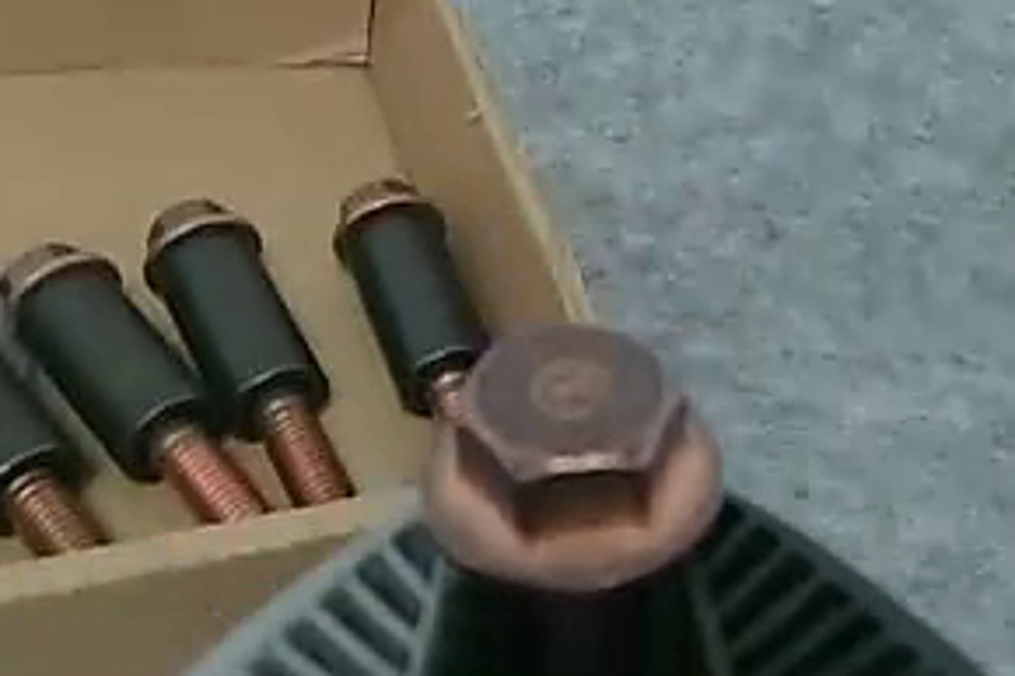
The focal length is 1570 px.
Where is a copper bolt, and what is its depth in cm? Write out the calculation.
Pixel: (575, 450)
Edges: (453, 551), (672, 387)
Span in pixels = sqrt((672 - 453)^2 + (551 - 387)^2) = 274 px
Actual span: about 2.0 cm
Distance from the camera = focal length * actual span / span in pixels = 1570 * 2.0 / 274 = 11.5 cm
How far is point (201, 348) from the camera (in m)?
0.30
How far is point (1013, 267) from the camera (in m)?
0.38
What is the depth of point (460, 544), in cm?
11.5
